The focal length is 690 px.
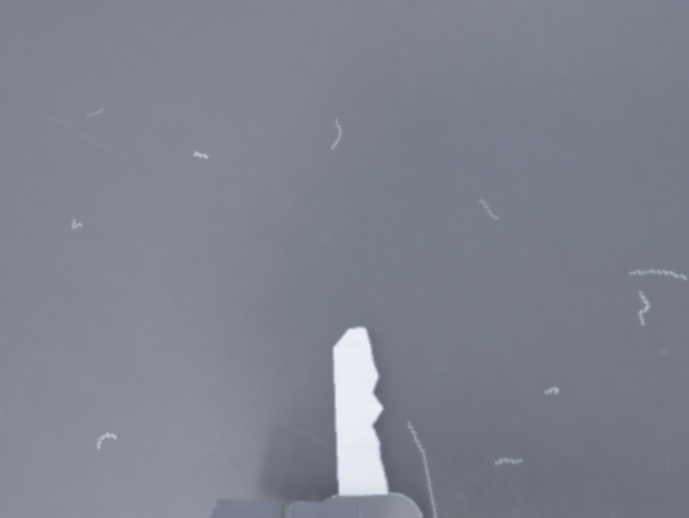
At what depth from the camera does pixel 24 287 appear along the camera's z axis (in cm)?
13.7

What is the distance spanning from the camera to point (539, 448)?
4.25 inches

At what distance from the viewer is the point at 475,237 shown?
0.390 feet

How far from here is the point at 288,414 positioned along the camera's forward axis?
0.389ft

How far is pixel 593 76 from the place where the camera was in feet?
0.399

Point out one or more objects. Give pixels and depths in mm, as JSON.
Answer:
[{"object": "key", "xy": [367, 486], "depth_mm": 110}]

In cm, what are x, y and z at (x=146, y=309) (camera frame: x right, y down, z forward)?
(-3.7, 1.0, 13.0)

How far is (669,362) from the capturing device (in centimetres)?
10.7

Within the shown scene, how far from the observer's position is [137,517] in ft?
0.393

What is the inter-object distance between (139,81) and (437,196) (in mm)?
66

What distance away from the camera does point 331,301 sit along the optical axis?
0.400ft

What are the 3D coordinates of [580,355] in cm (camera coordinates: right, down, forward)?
(3.8, 1.6, 11.0)
